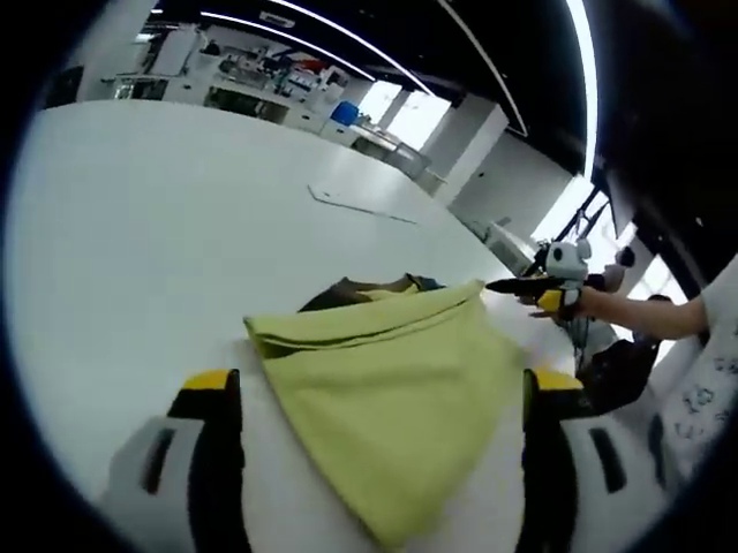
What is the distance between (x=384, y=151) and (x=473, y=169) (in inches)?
93.48

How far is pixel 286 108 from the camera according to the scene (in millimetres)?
1766

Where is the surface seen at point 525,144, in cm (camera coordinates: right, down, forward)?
(311.5, -269.9, 401.5)

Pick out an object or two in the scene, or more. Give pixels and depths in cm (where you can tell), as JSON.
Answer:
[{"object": "yellow-green garment", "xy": [385, 386], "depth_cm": 17.7}, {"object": "white table", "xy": [138, 230]}]

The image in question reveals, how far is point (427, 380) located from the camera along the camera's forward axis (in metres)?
0.208

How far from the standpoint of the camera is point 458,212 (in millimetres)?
5159

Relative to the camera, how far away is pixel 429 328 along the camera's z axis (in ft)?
0.874

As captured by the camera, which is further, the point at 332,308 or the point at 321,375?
the point at 332,308

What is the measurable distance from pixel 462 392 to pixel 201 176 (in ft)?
1.409

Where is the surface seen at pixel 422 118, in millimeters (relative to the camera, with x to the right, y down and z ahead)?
(1040, -3721, 5037)

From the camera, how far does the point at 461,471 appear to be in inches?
5.51

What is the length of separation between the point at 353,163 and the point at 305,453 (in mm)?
819

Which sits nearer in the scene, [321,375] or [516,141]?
[321,375]

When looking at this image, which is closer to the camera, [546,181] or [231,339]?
[231,339]

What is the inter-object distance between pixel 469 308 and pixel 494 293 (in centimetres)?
21.3

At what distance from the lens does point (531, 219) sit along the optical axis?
4.173m

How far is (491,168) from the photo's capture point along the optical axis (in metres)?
4.615

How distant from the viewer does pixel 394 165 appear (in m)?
2.731
